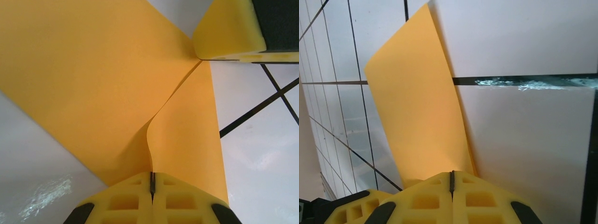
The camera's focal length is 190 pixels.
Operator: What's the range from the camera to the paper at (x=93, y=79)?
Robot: Approx. 102 millimetres.
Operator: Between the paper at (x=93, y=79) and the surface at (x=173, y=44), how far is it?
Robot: Approx. 55 millimetres.
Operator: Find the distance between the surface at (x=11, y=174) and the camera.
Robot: Approx. 83 millimetres.
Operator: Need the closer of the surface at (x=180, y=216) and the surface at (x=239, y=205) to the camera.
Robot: The surface at (x=180, y=216).
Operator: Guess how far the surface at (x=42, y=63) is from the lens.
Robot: Approx. 97 millimetres.
